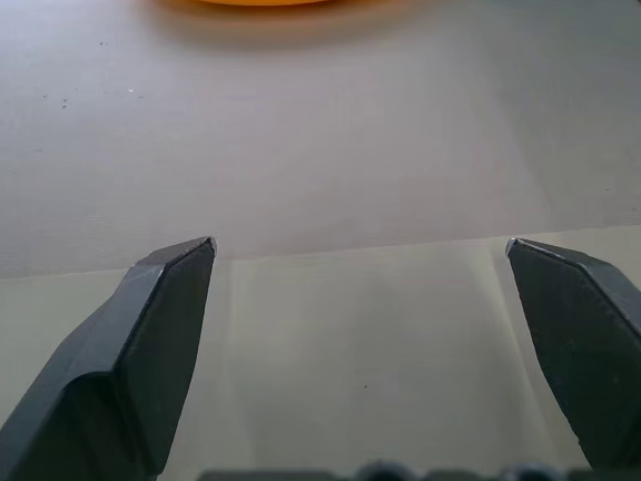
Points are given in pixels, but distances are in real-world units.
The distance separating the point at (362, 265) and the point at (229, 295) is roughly 0.04 m.
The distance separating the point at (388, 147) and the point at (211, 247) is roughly 0.09 m.
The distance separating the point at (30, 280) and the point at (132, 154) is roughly 0.06 m.
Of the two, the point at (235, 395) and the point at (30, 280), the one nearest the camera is the point at (235, 395).
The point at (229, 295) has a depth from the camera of 0.12 m.
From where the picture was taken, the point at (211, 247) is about 0.10 m away.
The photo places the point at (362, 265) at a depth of 0.12 m.
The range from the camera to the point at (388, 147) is 0.16 m.
